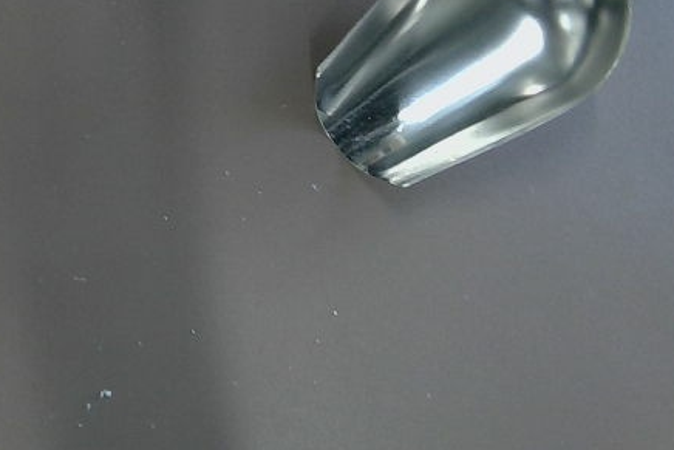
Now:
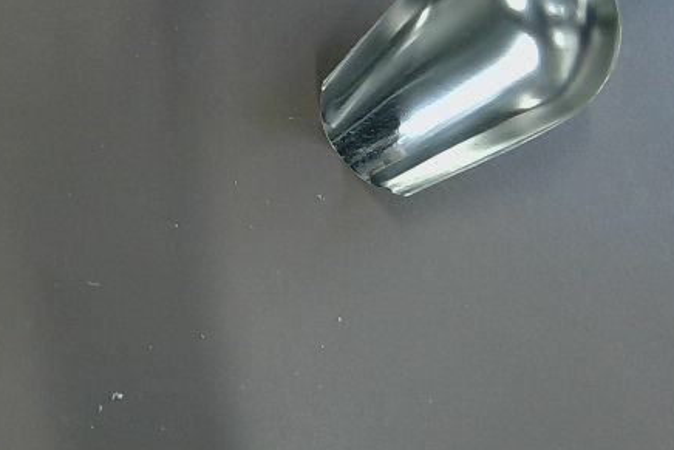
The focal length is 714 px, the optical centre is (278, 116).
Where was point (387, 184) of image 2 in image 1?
[385, 174]
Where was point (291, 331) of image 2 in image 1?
[285, 327]
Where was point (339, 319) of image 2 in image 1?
[335, 314]
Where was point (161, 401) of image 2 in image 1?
[151, 399]
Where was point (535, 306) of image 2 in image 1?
[539, 300]
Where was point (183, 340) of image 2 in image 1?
[173, 337]
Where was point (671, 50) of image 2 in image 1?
out of view
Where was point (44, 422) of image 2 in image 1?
[30, 422]
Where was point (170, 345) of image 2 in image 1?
[160, 342]
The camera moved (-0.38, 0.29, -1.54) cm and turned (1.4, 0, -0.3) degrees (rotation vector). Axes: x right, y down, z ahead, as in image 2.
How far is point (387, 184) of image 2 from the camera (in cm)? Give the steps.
Same point in image 1: (385, 174)
Lens distortion: small
With the camera's turn undone = (385, 174) rotated by (-1.4, 0, 0.3) degrees = (385, 192)
Disparity in y = 192 - 184 = 8 px, too small to triangulate
Depth by eye ≈ 35.8 cm
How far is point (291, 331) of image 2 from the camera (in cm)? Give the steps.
Same point in image 1: (285, 327)
Lens distortion: small
With the camera's turn undone = (285, 327) rotated by (-1.4, 0, 0.3) degrees = (284, 346)
Disparity in y = 346 - 331 = 15 px
Pixels from centre = 346 - 116 = 230 px
Depth = (focal length × move down - pixels from centre × move ahead) / disparity = (714 × 0.29 - 230 × (-1.54)) / 15 = (207.06 - (-354.2)) / 15 = 561.26 / 15 = 37.4 cm
